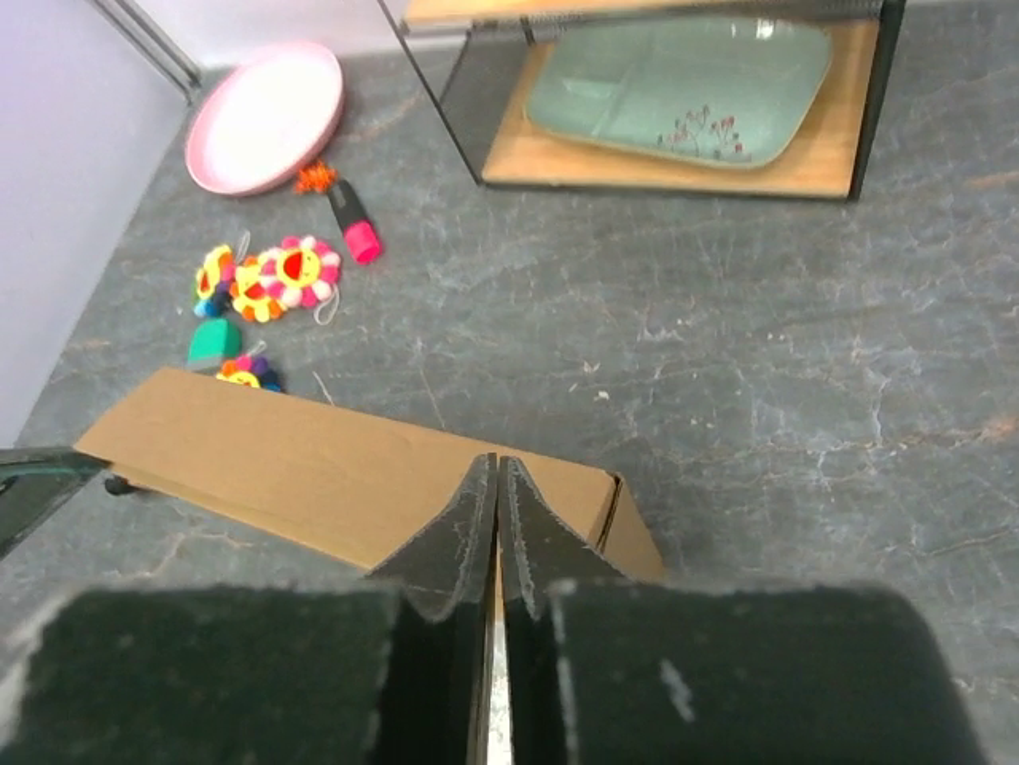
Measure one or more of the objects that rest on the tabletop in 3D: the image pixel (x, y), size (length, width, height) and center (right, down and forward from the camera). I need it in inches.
1. colorful flower toy: [300, 271], [2.6, 2.6, 1.2], [-7.4, -4.0, 22.2] in

